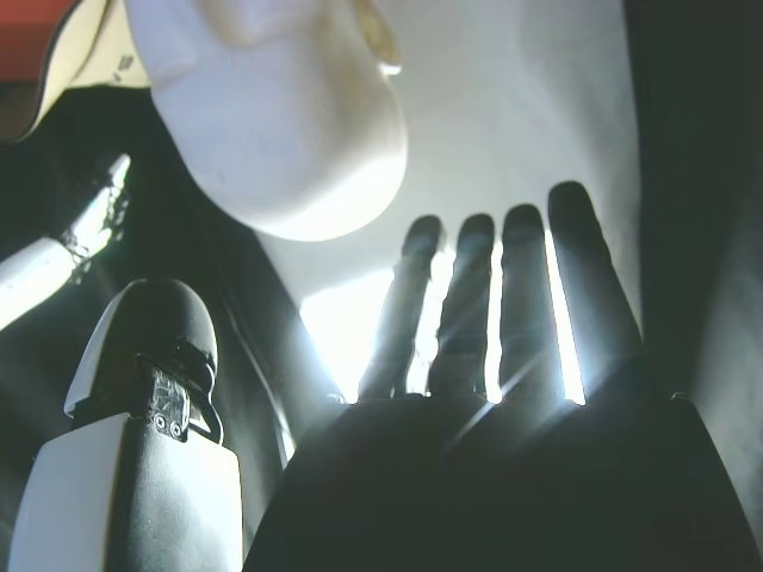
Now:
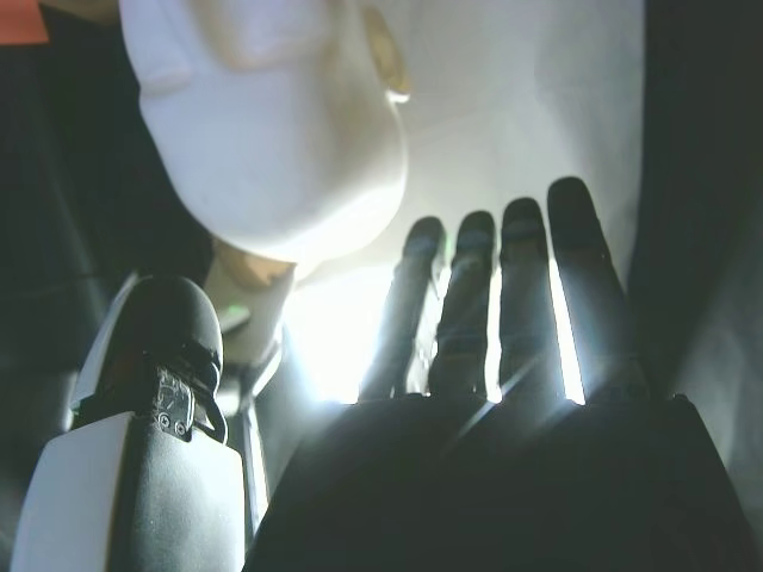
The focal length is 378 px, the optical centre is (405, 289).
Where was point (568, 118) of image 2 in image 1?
[557, 87]
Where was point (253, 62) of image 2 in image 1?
[252, 40]
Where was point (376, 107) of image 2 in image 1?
[370, 77]
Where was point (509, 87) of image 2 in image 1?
[496, 64]
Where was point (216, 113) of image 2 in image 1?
[222, 93]
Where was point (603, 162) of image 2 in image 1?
[598, 126]
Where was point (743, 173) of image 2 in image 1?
[739, 117]
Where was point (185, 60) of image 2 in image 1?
[189, 47]
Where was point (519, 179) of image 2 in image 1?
[516, 153]
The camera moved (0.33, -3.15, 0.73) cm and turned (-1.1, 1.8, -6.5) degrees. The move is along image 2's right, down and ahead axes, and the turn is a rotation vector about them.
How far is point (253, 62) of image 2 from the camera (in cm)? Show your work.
Match in image 1: (252, 40)
Lens distortion: too large to triangulate
Depth by eye ~ 17.4 cm
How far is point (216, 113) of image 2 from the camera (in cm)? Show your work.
Match in image 1: (222, 93)
Lens distortion: small
Corrected for the turn = (222, 93) rotated by (1.1, -1.8, 6.5) degrees = (230, 60)
Parallax in y = 60 - 113 = -53 px
Pixels from centre = 60 - 289 = -229 px
Depth = (focal length * move down - pixels from centre * move ahead) / parallax = (378 * (-3.15) - (-229) * 0.73) / (-53) = (-1190.7 - (-167.17)) / (-53) = -1023.53 / (-53) = 19.3 cm
